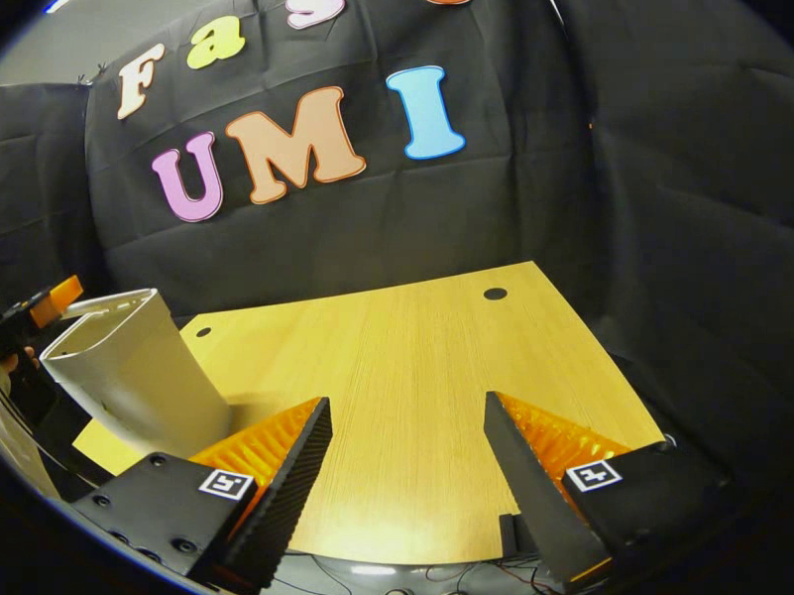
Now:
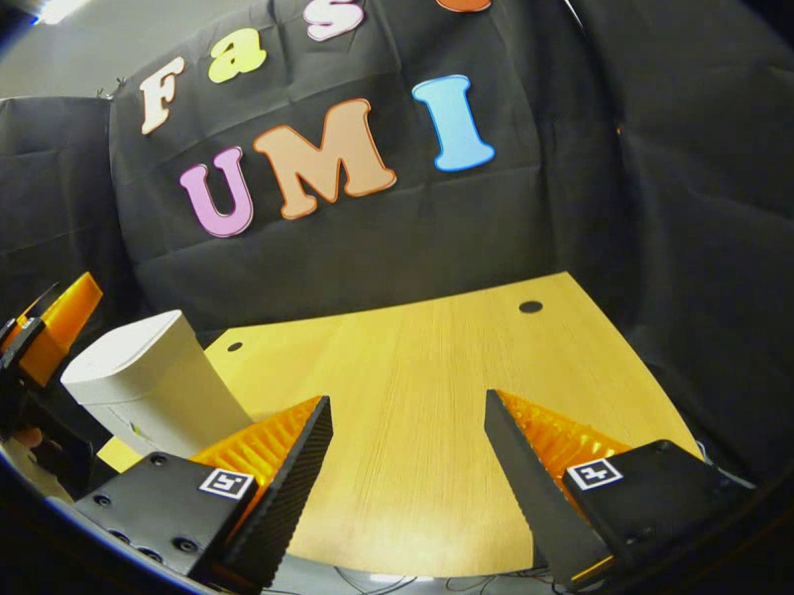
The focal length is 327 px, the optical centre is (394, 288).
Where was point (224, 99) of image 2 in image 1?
[200, 85]
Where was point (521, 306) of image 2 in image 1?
[486, 293]
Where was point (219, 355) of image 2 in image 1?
[190, 340]
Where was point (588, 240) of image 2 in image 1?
[555, 231]
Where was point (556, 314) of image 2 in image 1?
[521, 303]
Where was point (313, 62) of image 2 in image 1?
[291, 50]
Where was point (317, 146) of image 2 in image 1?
[289, 132]
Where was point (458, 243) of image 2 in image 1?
[425, 231]
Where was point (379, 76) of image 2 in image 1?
[354, 65]
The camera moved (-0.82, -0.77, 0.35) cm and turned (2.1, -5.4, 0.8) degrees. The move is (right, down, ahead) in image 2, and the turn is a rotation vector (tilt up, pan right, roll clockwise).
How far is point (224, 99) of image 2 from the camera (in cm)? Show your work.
In image 1: (200, 85)
Lens distortion: too large to triangulate
Depth by eye ≈ 76.8 cm
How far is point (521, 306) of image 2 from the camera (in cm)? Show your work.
In image 1: (486, 293)
Lens distortion: small
Corrected for the turn = (486, 293) rotated by (-2.1, 5.4, -0.8) degrees = (521, 304)
Parallax in y = 304 - 306 = -2 px, too small to triangulate
Depth by eye ≈ 67.2 cm
